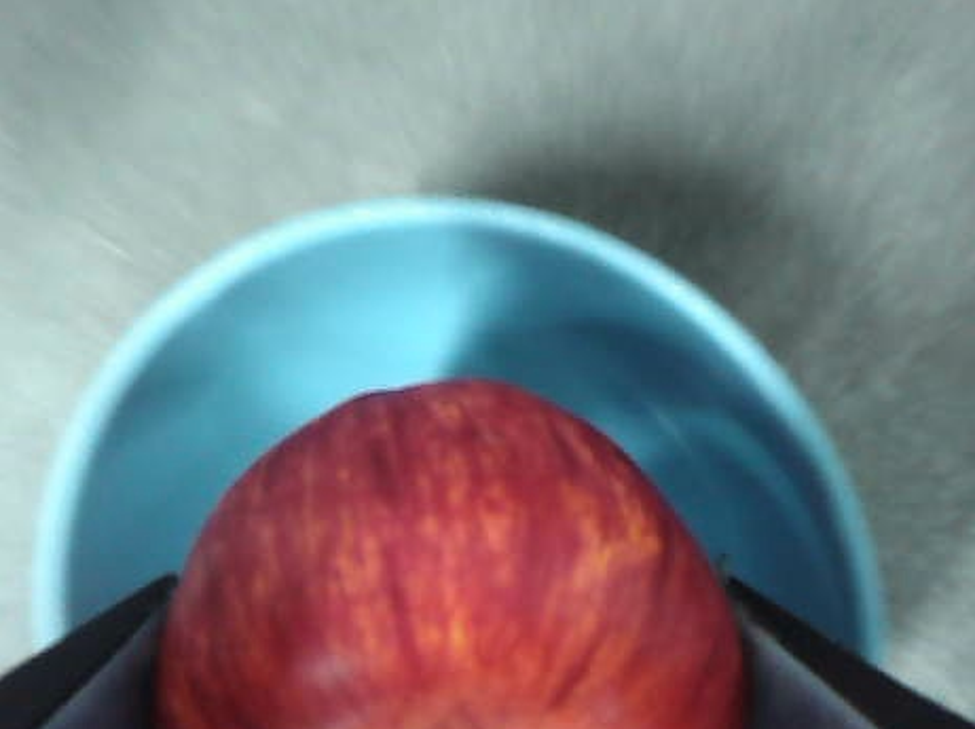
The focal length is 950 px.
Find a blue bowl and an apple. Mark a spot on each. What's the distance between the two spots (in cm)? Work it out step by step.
Blue bowl: pixel (350, 301), depth ≈ 16.3 cm
Apple: pixel (445, 575), depth ≈ 9.2 cm
Difference in the image plane ≈ 3.9 cm
Depth difference = 16.3 - 9.2 = 7.1 cm
Distance = √(difference in the image plane² + depth difference²) = √(3.9² + 7.1²) = 8.1 cm
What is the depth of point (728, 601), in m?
0.110
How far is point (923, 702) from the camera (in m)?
0.097
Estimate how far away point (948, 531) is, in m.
0.167
